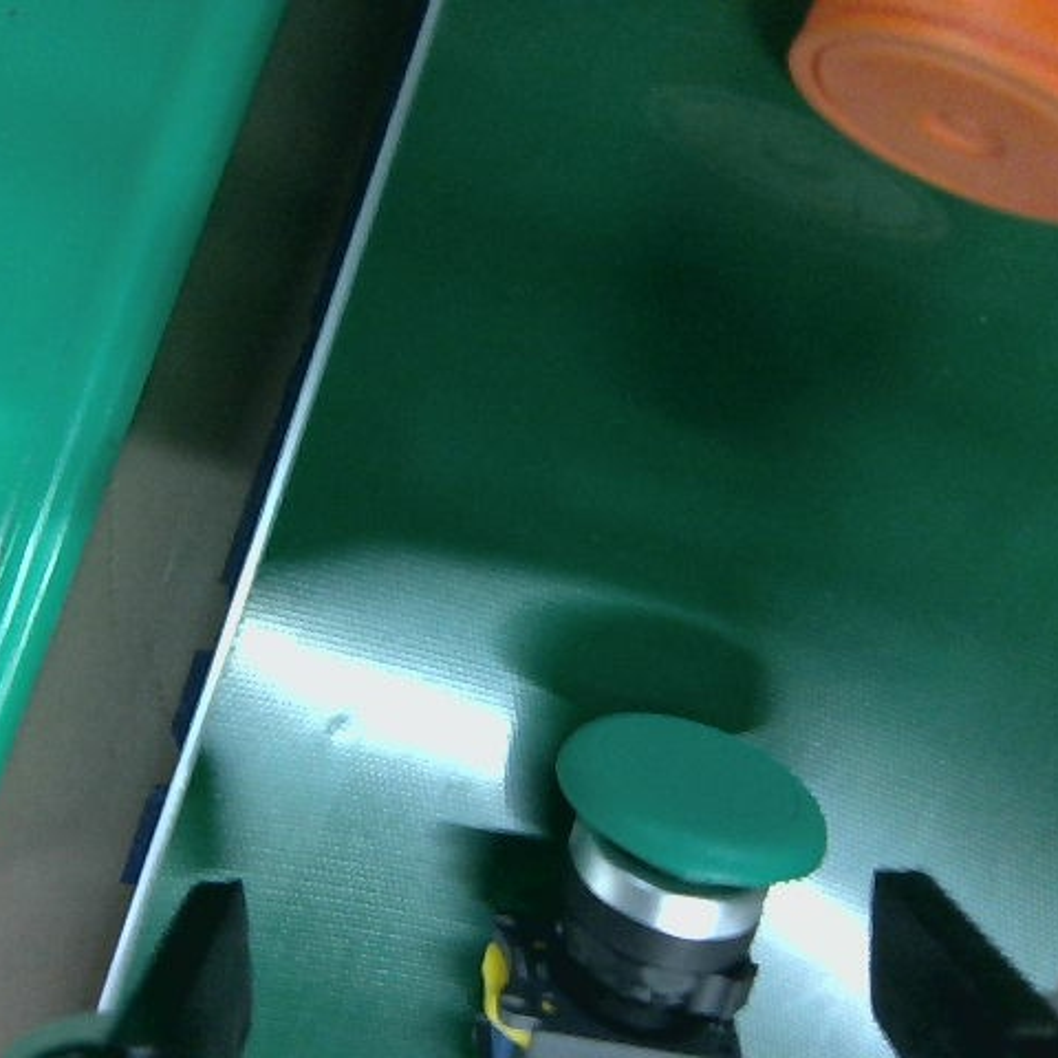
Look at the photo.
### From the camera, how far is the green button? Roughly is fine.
0.14 m

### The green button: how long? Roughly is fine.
0.04 m

